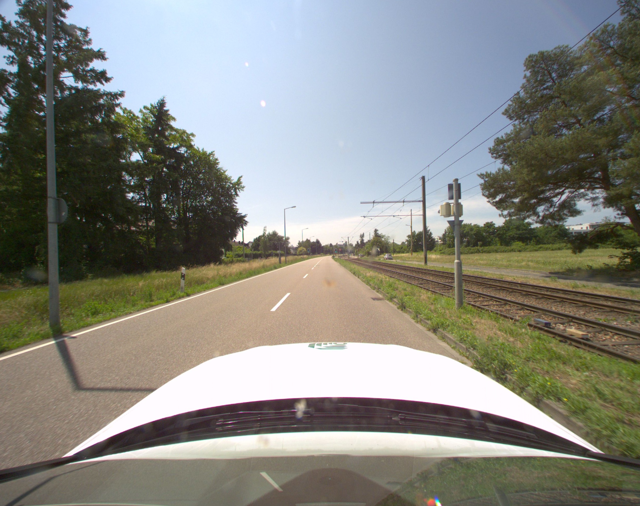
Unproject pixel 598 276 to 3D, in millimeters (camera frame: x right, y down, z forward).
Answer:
(17445, 1532, 15245)

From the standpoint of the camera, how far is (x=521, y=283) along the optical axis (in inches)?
479

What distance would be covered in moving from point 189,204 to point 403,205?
31225 mm

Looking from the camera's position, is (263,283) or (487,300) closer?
(487,300)

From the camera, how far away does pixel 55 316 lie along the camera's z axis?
20.1 feet

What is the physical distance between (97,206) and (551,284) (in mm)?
29918

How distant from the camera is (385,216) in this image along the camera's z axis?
89.9ft

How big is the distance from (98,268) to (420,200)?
109 ft

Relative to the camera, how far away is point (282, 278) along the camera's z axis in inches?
610

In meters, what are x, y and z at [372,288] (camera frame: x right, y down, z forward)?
(2.05, 1.58, 10.27)

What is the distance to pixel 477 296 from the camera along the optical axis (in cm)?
976

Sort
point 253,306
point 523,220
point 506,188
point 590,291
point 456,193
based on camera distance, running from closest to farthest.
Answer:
point 456,193 → point 253,306 → point 590,291 → point 506,188 → point 523,220

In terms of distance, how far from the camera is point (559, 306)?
7772 mm

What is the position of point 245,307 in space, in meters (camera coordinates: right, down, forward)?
(-2.33, 1.62, 7.05)

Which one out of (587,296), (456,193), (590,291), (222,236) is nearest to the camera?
(456,193)

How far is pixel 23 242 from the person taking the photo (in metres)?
20.6

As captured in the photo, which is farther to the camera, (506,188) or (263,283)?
(506,188)

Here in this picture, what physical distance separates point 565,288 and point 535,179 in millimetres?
6555

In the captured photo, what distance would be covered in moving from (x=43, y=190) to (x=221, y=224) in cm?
1931

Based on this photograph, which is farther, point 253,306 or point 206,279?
point 206,279

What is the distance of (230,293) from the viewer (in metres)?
10.0

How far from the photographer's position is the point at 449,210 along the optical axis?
20.1 feet

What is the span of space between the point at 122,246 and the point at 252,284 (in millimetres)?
17210
